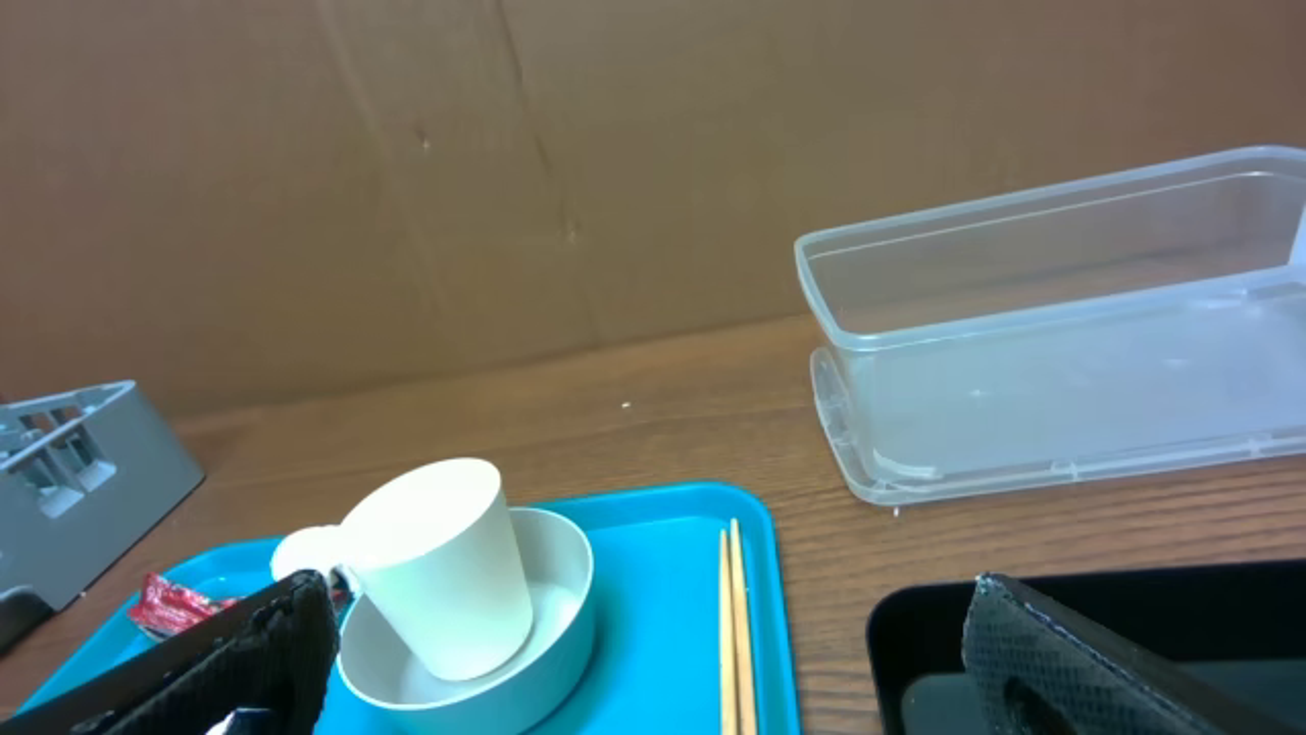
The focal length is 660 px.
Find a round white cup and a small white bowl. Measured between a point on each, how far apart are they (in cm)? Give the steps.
Round white cup: pixel (433, 558), depth ≈ 27.4 cm
Small white bowl: pixel (496, 703), depth ≈ 26.9 cm
Difference across the image ≈ 6.4 cm
Depth difference = 27.4 − 26.9 = 0.5 cm
Distance = √(difference across the image² + depth difference²) = √(6.4² + 0.5²) = 6.4 cm
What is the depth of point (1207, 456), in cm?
34.2
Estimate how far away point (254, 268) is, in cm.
65.8
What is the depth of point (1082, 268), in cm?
46.7
